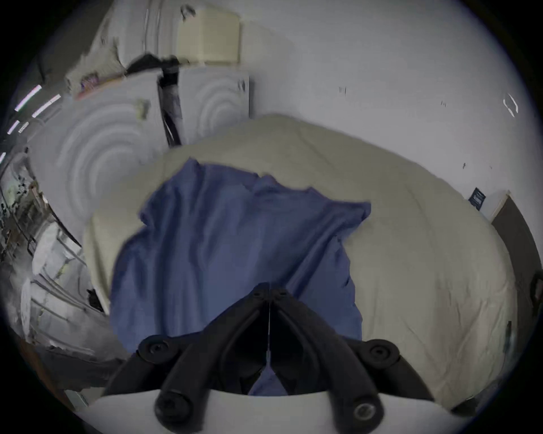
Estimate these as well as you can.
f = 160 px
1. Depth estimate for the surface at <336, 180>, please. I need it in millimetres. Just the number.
372
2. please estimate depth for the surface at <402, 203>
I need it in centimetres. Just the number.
33.7
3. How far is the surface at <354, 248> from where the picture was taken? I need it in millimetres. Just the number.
237
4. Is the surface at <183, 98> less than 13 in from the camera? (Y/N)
N.
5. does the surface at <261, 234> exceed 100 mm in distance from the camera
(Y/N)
Y.
